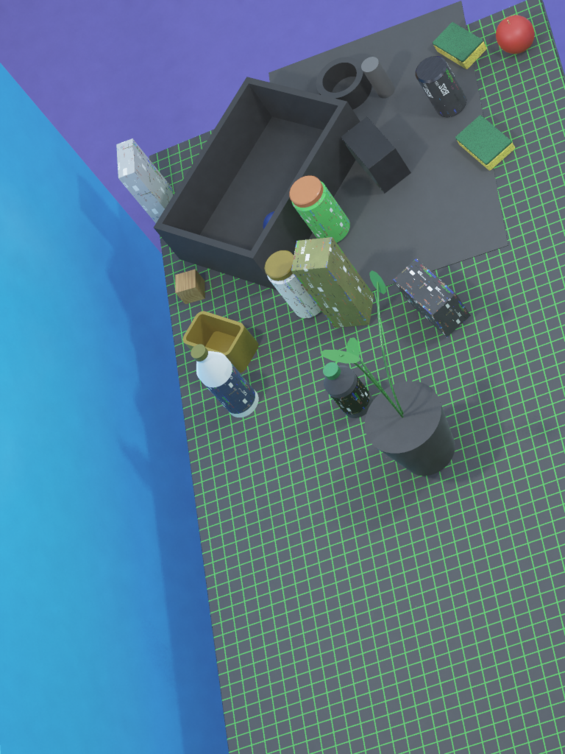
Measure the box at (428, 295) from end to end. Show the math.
Physical size ≈ 14.8 cm
Edge pixels: (402, 271), (460, 324)
Size in pixels = √((460 - 402)² + (324 - 271)²) = 79 px
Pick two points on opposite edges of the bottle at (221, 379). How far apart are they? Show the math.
Physical size ≈ 6.4 cm
Edge pixels: (209, 390), (235, 368)
Size in pixels = √((235 - 209)² + (390 - 368)²) = 34 px
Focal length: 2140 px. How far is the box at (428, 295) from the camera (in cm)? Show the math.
Depth = focal length × physical size / size in pixels = 2140 × 14.8 / 79 = 400.9 cm
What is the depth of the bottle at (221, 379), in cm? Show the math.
Depth = focal length × physical size / size in pixels = 2140 × 6.4 / 34 = 402.8 cm
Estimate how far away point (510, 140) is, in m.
4.131
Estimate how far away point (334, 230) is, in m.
4.180
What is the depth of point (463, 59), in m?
4.278
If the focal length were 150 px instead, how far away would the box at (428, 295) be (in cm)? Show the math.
Depth = focal length × physical size / size in pixels = 150 × 14.8 / 79 = 28.1 cm
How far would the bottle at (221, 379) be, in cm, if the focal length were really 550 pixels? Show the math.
Depth = focal length × physical size / size in pixels = 550 × 6.4 / 34 = 103.5 cm
